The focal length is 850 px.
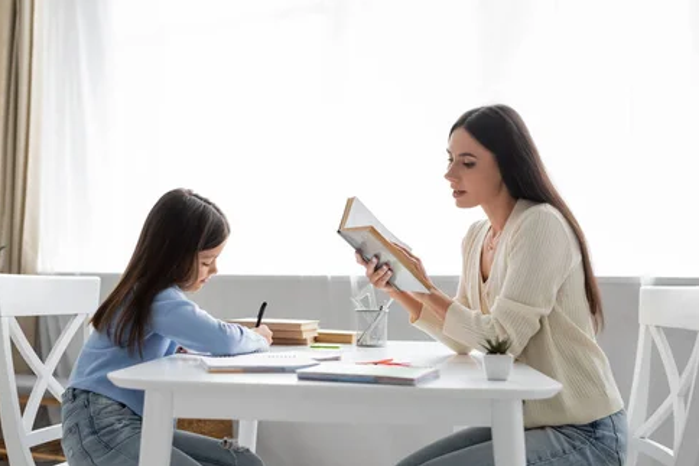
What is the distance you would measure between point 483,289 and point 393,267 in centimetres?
27

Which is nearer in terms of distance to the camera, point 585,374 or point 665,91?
point 585,374

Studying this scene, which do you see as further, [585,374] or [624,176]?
[624,176]

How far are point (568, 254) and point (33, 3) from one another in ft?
10.2

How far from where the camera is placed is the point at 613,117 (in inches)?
103

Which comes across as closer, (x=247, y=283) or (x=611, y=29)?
(x=611, y=29)

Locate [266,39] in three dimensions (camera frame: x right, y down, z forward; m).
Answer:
(-0.32, -0.75, 3.31)

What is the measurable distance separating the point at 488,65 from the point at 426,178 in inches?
16.7

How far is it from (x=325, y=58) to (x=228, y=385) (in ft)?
6.97

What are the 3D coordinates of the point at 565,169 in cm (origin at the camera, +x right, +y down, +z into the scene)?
(68, -20, 268)

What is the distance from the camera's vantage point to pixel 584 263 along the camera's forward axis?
1.65 m

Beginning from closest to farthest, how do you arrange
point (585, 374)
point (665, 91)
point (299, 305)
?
point (585, 374)
point (665, 91)
point (299, 305)

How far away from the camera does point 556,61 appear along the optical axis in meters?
2.70

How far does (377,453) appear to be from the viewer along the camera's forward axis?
9.58 feet

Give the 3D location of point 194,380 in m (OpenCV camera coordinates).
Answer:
(-0.23, 0.22, 1.23)

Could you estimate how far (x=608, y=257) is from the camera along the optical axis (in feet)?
8.60

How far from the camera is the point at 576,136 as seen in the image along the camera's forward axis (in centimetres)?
267

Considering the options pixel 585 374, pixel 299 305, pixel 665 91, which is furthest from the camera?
pixel 299 305

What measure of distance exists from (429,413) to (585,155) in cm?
166

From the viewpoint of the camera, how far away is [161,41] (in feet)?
11.7

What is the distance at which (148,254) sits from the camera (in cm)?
166

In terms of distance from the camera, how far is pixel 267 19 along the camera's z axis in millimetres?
3321

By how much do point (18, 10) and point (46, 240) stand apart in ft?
3.47
